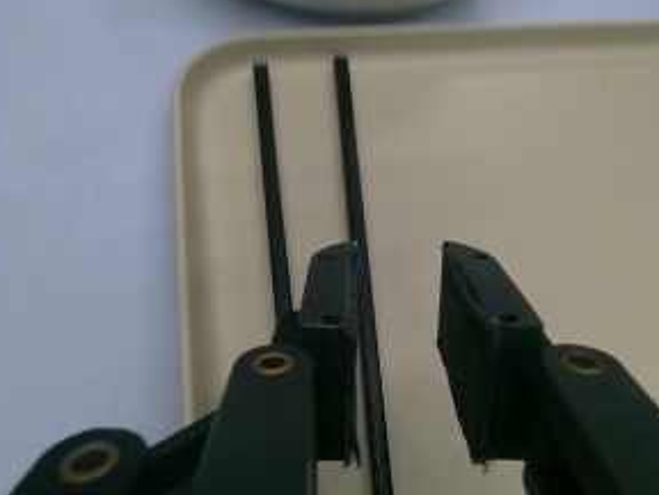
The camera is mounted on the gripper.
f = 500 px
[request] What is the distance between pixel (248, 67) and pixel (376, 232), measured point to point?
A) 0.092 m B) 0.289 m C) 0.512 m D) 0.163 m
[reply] A)
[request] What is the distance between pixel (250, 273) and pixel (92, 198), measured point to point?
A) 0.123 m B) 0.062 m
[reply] B)
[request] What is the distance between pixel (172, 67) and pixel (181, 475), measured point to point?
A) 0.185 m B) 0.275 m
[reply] A)
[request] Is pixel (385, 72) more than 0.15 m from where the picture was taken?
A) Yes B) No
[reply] A)
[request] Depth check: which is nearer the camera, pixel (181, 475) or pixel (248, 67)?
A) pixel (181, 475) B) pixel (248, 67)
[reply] A)
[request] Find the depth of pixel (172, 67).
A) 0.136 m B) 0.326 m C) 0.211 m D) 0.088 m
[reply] C)
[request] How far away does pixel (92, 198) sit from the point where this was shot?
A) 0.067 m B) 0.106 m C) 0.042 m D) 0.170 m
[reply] D)
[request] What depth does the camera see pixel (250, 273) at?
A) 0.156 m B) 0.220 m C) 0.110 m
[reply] A)
